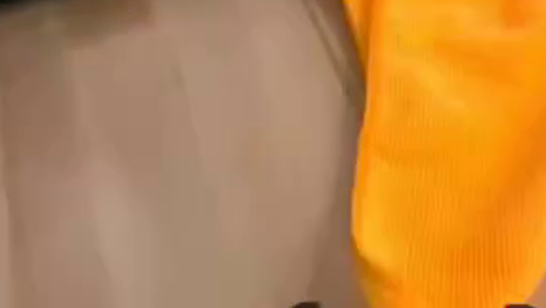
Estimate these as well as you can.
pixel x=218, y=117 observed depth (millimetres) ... 288
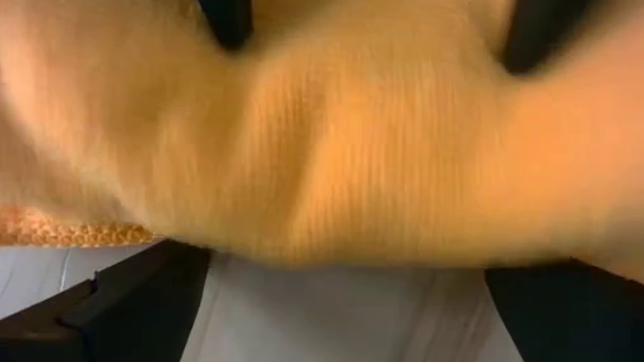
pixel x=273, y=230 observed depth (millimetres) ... 71
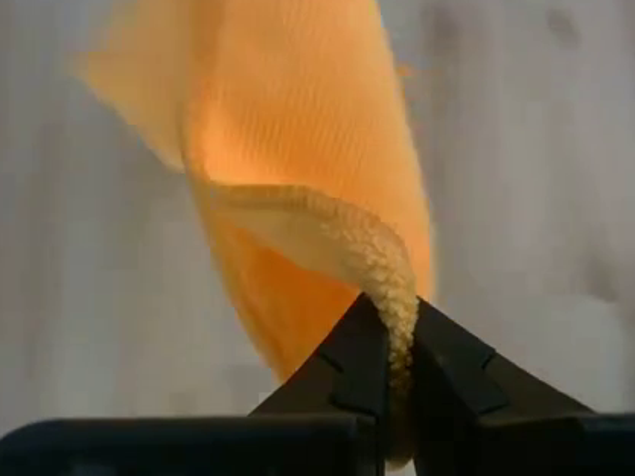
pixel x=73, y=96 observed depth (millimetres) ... 328
